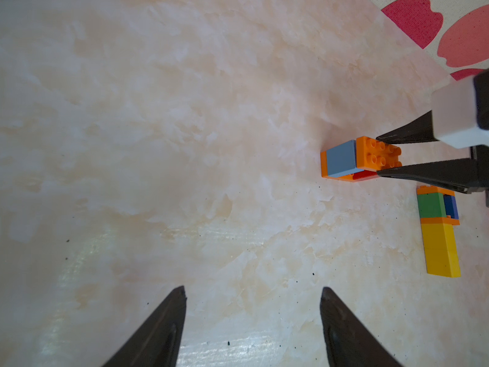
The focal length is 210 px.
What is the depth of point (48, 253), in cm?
13.2
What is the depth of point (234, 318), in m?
0.18
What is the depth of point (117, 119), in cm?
16.5
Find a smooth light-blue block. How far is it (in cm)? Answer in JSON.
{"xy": [340, 158], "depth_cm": 23.8}
